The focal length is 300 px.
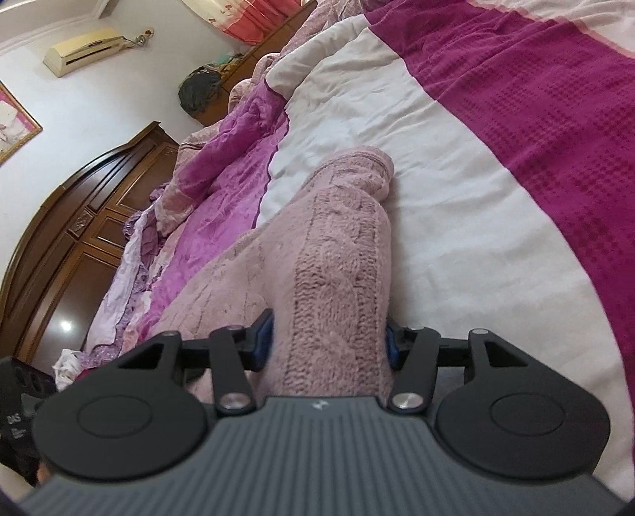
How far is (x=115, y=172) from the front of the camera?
1.45 m

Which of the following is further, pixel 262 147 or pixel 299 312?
pixel 262 147

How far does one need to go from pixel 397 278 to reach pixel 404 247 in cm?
2.3

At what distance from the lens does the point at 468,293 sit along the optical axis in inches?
5.32

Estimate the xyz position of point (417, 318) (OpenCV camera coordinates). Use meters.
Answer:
(0.051, 0.039, 0.148)

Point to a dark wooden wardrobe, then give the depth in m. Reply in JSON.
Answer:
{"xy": [79, 222], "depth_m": 1.160}

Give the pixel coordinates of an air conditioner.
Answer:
(85, 48)

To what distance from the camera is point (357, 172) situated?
0.607 ft

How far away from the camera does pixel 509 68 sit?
0.19 metres

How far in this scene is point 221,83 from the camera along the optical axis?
2.12m

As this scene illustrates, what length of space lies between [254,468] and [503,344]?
0.253 ft

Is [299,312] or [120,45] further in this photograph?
[120,45]

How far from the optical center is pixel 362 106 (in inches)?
14.36

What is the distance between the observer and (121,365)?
6.4cm

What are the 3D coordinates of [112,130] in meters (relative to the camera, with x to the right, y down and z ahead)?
(-1.462, -0.803, 1.559)

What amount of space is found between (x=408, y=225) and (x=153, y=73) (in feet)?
9.82

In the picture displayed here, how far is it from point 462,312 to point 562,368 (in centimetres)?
6.0

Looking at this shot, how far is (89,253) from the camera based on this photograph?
3.554ft

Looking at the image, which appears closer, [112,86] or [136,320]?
[136,320]
